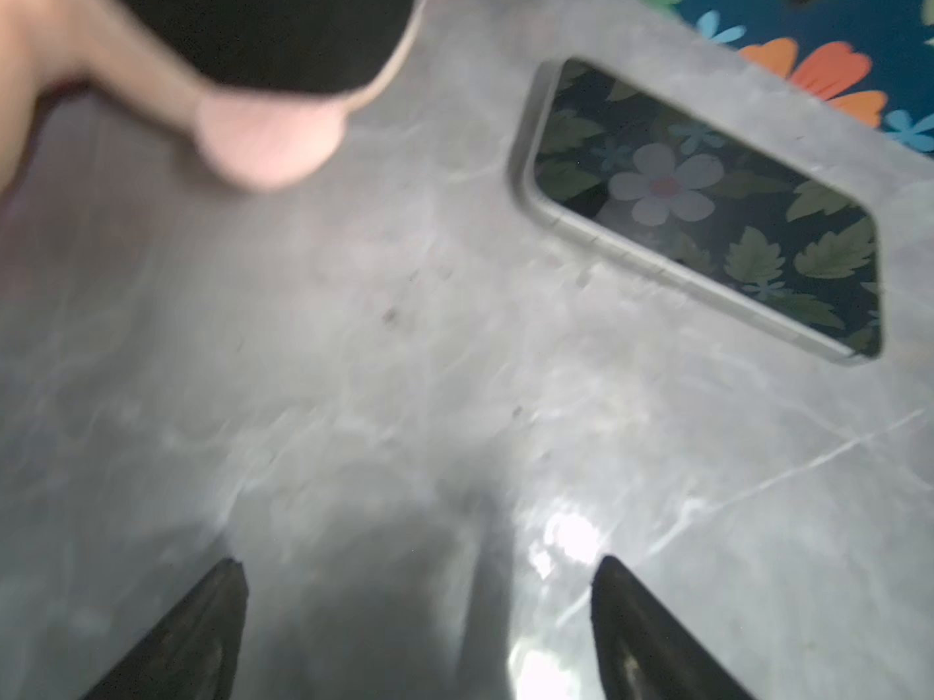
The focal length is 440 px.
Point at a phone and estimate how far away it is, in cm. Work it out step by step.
Pixel: (648, 184)
Opposite edges: (536, 128), (879, 300)
Size in pixels = sqrt((879 - 536)^2 + (300 - 128)^2) = 384 px
Actual size ≈ 14.6 cm
Distance from the camera = focal length * actual size / size in pixels = 440 * 14.6 / 384 = 16.7 cm
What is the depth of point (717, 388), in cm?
15.0
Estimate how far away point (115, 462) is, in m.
0.108
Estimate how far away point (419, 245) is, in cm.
14.4
